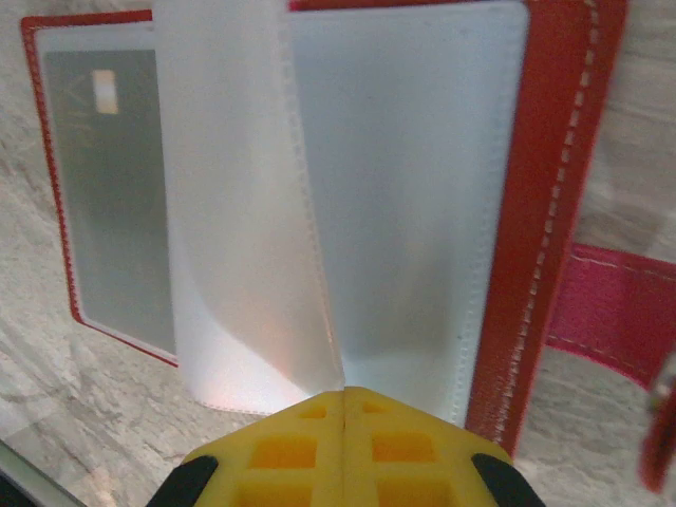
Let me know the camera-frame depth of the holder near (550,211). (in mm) I'd estimate 74 mm.
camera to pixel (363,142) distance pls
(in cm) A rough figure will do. Around 9 cm.
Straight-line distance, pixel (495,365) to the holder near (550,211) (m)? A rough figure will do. It comes to 0.03 m.
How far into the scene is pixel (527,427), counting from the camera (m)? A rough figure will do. About 0.09 m from the camera.
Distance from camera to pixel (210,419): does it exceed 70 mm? Yes.
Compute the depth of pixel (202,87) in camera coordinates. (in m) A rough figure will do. Close to 0.09 m.
